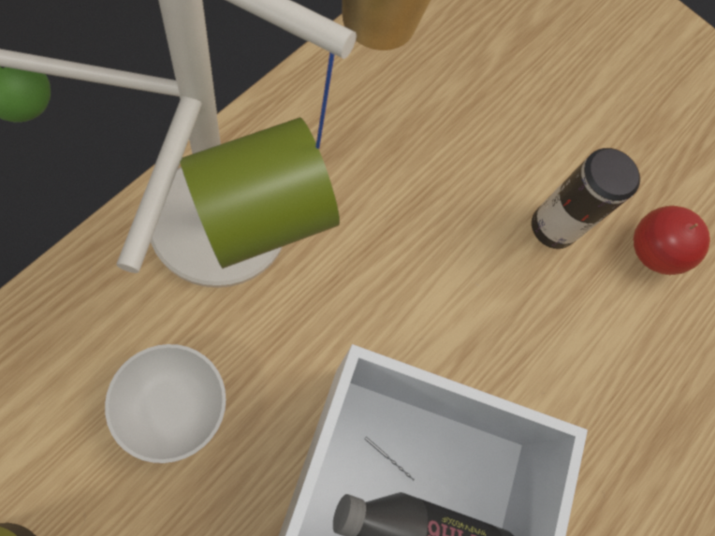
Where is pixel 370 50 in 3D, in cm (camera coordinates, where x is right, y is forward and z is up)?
(1.4, 75.8, 24.9)

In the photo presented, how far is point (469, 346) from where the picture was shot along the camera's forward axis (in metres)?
0.663

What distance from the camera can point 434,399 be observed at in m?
0.575

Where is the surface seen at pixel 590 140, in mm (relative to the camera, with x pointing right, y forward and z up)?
(267, 759, 146)

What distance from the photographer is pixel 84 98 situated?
1716 mm

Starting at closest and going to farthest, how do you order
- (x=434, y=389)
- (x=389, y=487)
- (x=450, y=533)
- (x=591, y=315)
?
1. (x=450, y=533)
2. (x=434, y=389)
3. (x=389, y=487)
4. (x=591, y=315)

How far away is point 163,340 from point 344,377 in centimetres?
20.6

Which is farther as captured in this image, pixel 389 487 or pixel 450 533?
pixel 389 487

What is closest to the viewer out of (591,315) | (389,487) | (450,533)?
(450,533)

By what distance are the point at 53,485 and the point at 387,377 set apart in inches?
12.05

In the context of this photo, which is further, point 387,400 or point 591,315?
point 591,315

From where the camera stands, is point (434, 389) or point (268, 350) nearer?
point (434, 389)

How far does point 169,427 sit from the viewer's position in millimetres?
597

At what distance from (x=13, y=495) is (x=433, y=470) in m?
0.370

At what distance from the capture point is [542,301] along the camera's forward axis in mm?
688

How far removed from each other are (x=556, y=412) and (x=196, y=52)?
476 mm

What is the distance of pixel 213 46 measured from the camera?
181.7cm

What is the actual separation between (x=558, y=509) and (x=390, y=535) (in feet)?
0.432

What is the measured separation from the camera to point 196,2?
0.355m

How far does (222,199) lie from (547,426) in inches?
12.26

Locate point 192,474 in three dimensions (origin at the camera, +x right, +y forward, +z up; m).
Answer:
(-0.148, 0.591, -0.185)

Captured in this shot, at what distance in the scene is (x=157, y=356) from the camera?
0.601 meters

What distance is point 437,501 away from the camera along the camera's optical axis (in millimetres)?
608
